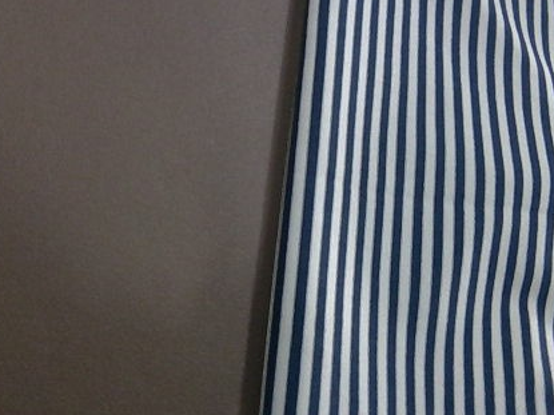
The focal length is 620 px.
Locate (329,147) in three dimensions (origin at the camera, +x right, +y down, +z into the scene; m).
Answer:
(0.015, -0.017, 0.180)

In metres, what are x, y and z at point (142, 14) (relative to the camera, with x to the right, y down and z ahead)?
(-0.036, -0.052, 0.167)

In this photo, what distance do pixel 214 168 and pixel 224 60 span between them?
3.1 cm

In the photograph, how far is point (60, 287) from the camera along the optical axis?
0.150m

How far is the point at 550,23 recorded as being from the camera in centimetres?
22.1

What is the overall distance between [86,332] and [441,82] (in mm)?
130

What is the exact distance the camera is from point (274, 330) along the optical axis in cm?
16.7

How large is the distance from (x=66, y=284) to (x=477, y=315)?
0.389 feet

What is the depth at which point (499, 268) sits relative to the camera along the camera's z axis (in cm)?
19.4

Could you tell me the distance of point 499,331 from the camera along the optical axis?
0.620ft

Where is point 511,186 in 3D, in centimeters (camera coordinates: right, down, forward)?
(7.5, -0.7, 19.7)

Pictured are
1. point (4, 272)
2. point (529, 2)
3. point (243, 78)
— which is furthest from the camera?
point (529, 2)

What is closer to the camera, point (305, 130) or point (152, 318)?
point (152, 318)

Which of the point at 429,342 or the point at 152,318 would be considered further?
the point at 429,342

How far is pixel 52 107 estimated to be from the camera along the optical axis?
15.5 centimetres

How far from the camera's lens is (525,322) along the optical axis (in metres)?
0.191

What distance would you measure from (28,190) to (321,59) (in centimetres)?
8.9

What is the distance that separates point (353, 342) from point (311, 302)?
1.6 cm

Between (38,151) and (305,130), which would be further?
(305,130)

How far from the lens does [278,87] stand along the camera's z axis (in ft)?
0.584

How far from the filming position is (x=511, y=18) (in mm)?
210

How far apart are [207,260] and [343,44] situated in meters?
0.078

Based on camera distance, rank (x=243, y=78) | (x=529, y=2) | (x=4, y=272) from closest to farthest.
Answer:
1. (x=4, y=272)
2. (x=243, y=78)
3. (x=529, y=2)
